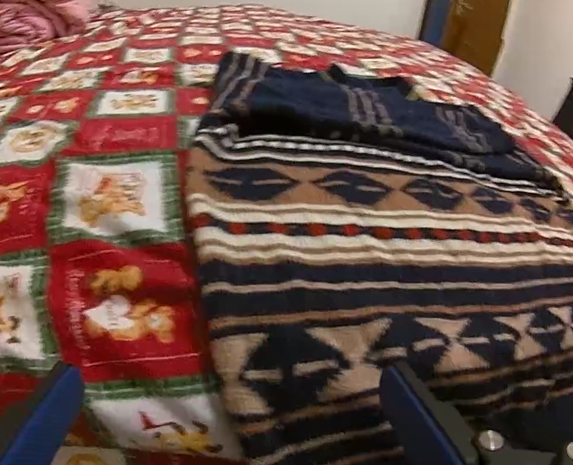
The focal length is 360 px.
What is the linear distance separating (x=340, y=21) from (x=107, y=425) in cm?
261.7

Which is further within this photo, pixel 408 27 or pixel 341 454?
pixel 408 27

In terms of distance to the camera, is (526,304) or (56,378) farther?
(526,304)

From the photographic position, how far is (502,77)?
8.346 feet

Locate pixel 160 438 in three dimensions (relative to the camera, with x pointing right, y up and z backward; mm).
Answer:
(-62, -106, -153)

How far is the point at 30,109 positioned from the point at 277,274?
35.1cm

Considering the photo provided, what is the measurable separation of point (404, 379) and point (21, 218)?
0.798 ft

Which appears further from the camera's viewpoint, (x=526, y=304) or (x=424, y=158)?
(x=424, y=158)

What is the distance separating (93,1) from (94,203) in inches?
56.87

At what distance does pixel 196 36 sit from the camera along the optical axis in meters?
0.646

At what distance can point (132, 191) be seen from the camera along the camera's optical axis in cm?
23.2

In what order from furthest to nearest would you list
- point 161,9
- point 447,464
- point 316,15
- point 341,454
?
1. point 316,15
2. point 161,9
3. point 341,454
4. point 447,464

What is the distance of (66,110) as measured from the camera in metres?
0.317

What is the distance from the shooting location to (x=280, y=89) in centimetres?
33.8

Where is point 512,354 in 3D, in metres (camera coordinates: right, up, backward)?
(0.164, -0.080, -0.206)

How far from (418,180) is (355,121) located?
0.082 m

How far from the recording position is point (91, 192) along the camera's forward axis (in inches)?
8.63

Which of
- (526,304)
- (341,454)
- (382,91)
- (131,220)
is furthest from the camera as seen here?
(382,91)

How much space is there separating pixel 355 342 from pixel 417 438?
4.05 inches

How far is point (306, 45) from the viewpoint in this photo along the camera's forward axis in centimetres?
77.4

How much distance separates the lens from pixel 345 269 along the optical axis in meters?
0.214

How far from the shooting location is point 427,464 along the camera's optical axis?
7.2cm

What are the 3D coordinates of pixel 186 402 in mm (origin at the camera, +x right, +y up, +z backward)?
(-48, -85, -158)
